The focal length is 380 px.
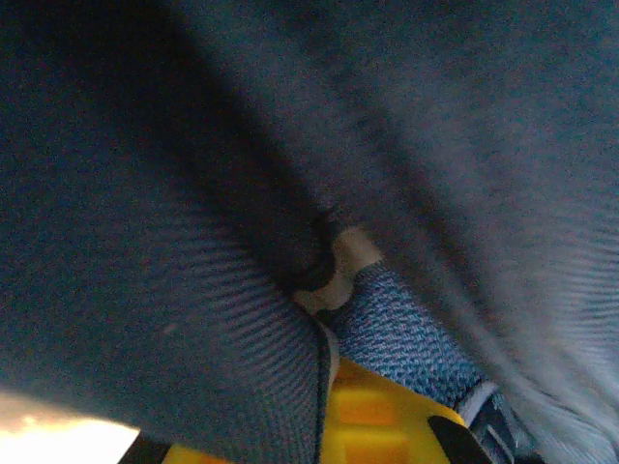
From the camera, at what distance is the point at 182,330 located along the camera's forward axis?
0.050 meters

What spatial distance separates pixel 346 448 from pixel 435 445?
13 mm

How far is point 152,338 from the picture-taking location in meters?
0.048

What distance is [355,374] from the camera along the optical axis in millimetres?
78

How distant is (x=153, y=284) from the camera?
48 millimetres

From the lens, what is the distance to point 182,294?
5.0cm

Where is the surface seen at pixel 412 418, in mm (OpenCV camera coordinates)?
(18, 30, 63)

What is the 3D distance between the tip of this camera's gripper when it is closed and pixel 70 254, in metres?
0.065

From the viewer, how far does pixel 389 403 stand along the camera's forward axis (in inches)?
2.69

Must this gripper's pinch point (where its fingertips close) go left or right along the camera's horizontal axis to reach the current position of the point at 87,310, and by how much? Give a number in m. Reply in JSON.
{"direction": "left", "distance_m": 0.026}

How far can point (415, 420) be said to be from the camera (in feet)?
0.203

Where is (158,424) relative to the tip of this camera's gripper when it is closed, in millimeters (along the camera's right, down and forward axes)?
(-20, -9, -43)

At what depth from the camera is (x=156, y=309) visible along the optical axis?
0.048 m

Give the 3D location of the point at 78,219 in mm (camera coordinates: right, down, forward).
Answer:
(-27, -2, 45)

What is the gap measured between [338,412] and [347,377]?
0.012 meters

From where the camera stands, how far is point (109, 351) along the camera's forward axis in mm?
46

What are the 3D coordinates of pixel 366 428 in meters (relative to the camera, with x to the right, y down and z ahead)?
(0.010, 0.031, 0.060)
